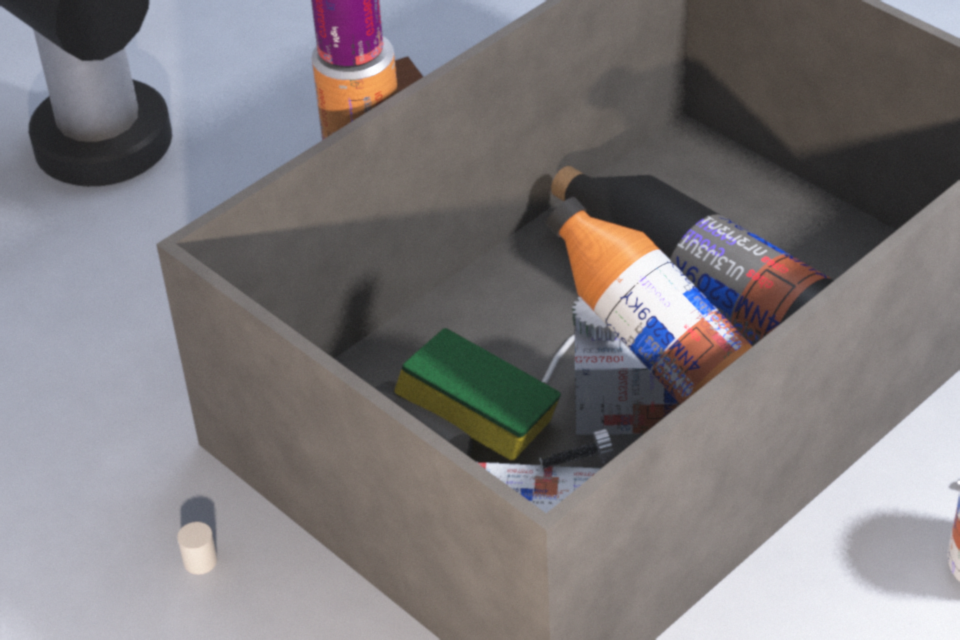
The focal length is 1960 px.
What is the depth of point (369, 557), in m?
1.467
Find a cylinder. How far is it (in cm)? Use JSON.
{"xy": [197, 548], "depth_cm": 148.5}
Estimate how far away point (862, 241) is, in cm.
174.0
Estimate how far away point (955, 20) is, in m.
1.975
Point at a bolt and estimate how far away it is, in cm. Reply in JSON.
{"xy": [587, 450], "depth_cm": 147.2}
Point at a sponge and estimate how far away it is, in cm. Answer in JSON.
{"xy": [478, 392], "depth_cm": 155.1}
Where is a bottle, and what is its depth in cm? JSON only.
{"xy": [647, 301], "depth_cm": 144.4}
